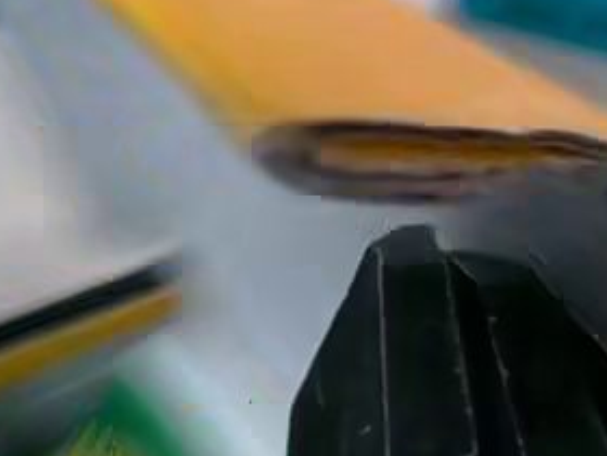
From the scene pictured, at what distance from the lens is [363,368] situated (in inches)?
2.85

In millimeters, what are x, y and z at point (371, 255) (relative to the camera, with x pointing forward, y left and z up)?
(88, -7, -3)

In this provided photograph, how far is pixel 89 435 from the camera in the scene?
234 mm

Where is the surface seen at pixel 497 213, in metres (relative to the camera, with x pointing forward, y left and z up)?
(0.085, -0.020, 0.001)

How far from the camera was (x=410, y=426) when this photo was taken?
6.5cm

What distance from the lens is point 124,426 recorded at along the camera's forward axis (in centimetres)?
23.4

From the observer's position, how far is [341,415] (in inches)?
2.72

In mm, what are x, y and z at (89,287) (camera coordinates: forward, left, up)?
(256, 62, -17)

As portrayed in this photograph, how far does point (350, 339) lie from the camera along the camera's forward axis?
3.04 inches

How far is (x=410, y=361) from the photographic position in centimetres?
7.1

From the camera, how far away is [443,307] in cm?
7.8

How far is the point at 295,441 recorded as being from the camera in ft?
0.24
